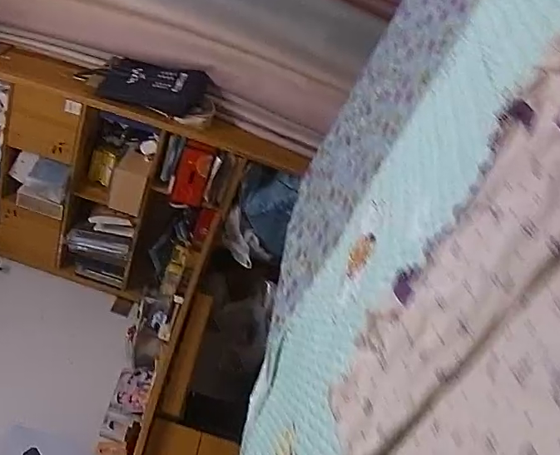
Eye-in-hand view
In this image, the depth of the spot at pixel (x=139, y=76) is roughly 2.58 m.
The distance separating the spot at pixel (x=344, y=52) and the spot at pixel (x=359, y=210) is roughly 1.60 m.
Subtracting the depth of the spot at pixel (x=364, y=101) from that of the spot at pixel (x=247, y=195) gives 1.17 m.
